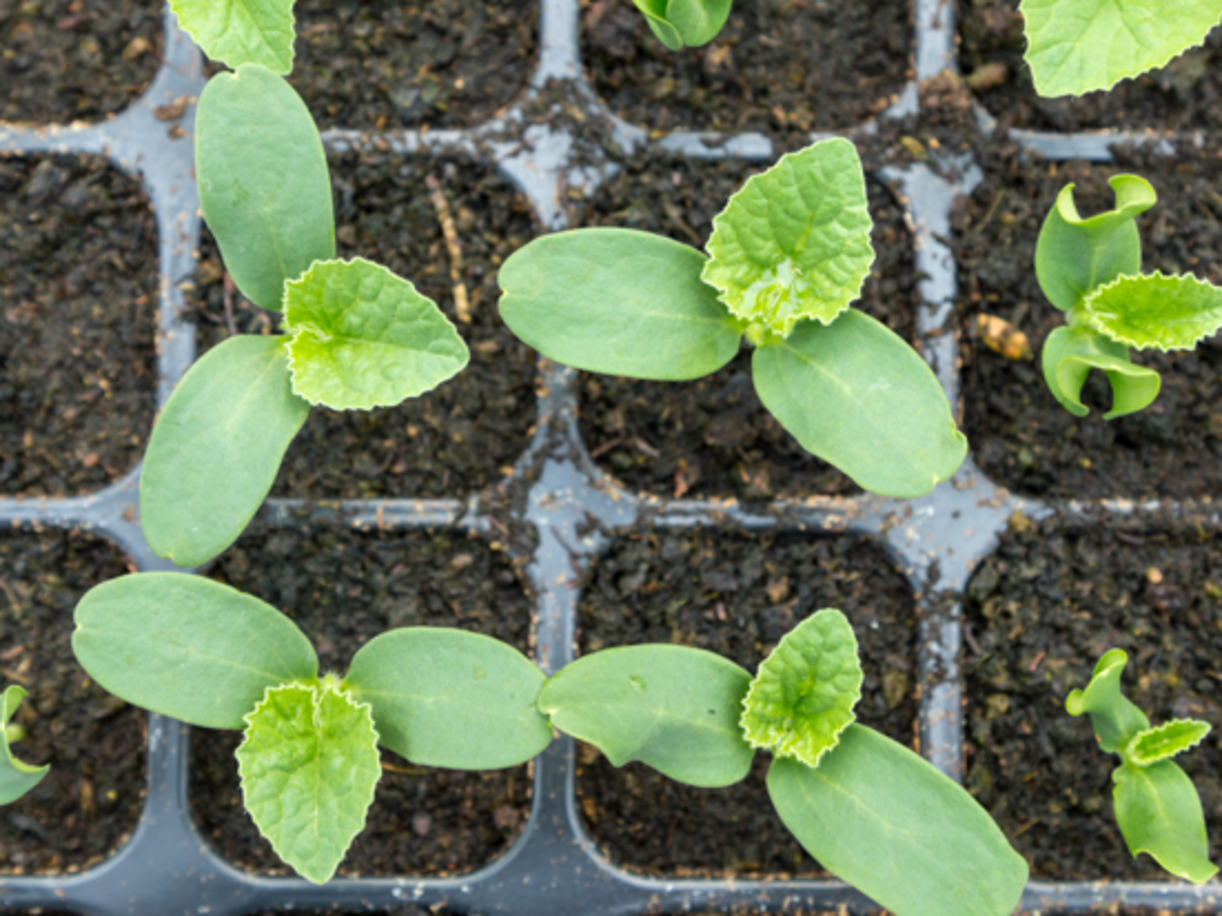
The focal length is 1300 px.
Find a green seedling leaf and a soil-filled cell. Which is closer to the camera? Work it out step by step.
Green seedling leaf: pixel (262, 180), depth ≈ 13.4 cm
Soil-filled cell: pixel (1174, 670), depth ≈ 16.0 cm
Depths: 13.4 < 16.0
Answer: green seedling leaf
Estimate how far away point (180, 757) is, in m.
0.158
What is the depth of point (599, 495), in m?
0.159
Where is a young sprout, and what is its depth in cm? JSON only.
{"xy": [304, 704], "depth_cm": 13.5}
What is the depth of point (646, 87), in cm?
16.4
